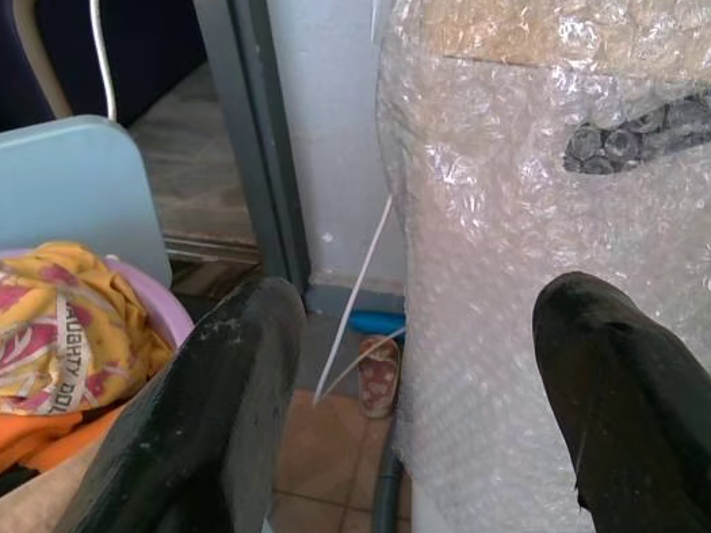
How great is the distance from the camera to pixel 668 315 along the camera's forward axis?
0.21 meters

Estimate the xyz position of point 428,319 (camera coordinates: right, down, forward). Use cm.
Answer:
(3.9, 2.8, 28.9)

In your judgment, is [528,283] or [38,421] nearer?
[528,283]

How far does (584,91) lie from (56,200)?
1.447 ft

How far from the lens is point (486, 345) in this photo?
0.26 meters

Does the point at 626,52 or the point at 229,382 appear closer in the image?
the point at 229,382

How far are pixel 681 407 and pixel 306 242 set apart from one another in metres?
0.97

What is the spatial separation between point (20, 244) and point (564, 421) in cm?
49.7

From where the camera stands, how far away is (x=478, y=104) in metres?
0.20

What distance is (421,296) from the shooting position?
286 millimetres

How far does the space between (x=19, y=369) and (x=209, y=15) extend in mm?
603

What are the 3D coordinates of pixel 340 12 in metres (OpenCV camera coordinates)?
(-0.020, -0.353, 0.769)

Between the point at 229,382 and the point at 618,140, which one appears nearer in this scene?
the point at 229,382

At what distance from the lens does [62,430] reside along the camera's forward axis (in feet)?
1.05

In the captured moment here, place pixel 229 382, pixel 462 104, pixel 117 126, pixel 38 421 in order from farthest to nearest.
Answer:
pixel 117 126 > pixel 38 421 > pixel 462 104 > pixel 229 382

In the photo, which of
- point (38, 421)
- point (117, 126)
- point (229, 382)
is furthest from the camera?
point (117, 126)

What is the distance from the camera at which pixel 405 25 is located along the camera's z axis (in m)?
0.20

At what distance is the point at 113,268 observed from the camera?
1.349ft

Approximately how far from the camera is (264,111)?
84.9cm

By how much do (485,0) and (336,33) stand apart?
0.66 m

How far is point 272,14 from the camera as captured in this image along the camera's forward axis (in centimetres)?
79.9

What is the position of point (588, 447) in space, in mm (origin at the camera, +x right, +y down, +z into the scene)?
(35, 27, 81)

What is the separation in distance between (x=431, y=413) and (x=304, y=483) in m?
0.63
